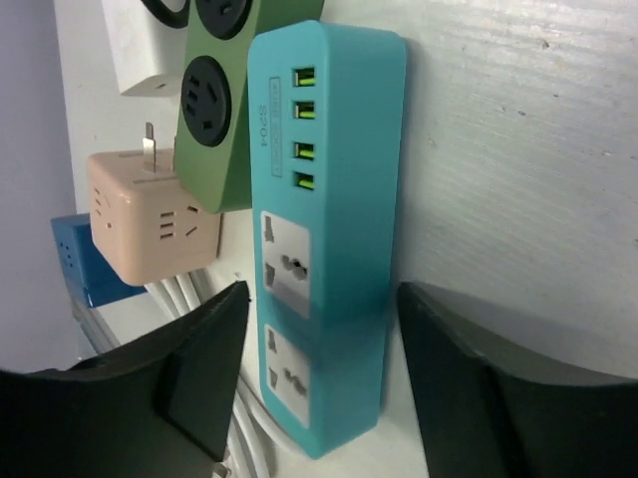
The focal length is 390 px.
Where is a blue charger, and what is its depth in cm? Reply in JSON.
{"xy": [326, 84], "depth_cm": 11.3}
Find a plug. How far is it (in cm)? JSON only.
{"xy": [154, 233], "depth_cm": 20.1}
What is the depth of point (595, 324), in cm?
10.8
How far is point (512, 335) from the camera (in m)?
0.125
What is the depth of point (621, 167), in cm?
9.7
